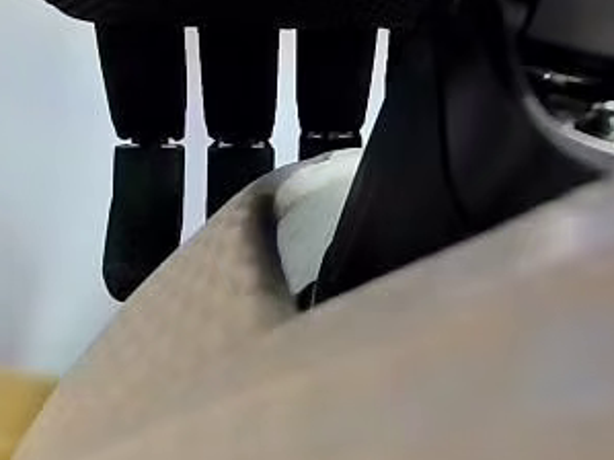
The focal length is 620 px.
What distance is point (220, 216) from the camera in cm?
9.4

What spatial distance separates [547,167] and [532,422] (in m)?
0.021

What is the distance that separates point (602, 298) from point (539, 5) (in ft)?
0.083

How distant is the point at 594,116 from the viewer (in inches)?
2.46

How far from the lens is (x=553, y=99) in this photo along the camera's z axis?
62mm

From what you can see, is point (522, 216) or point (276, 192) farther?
point (276, 192)

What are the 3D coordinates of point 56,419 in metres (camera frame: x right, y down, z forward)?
(-0.030, 0.023, 0.080)

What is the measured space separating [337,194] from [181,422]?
0.046m

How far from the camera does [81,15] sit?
0.283ft

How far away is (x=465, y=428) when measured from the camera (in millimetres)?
51

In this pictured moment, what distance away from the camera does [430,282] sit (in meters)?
0.061

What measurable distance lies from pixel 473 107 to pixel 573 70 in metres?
0.012

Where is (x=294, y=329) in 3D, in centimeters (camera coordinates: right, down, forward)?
(-0.1, 1.0, 6.9)

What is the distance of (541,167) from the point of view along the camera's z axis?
55 millimetres

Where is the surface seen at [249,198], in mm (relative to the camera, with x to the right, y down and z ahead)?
(-9, -5, 96)

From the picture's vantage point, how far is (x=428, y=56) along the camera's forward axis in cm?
5.9

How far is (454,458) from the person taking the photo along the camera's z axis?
0.164 ft

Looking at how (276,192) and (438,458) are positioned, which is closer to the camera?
(438,458)
